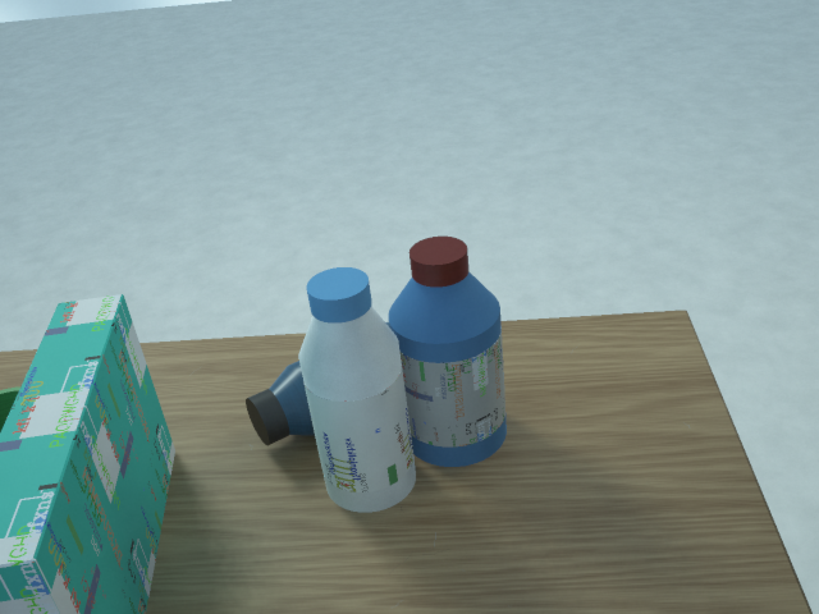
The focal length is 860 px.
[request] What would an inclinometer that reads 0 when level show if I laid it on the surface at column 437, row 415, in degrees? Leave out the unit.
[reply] 90
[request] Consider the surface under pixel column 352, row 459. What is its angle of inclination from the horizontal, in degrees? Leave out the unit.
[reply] 90
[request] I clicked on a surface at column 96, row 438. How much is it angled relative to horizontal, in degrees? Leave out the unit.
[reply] 90
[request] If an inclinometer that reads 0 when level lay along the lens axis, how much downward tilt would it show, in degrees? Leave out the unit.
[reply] 33
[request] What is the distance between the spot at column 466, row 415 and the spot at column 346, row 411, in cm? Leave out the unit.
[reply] 7
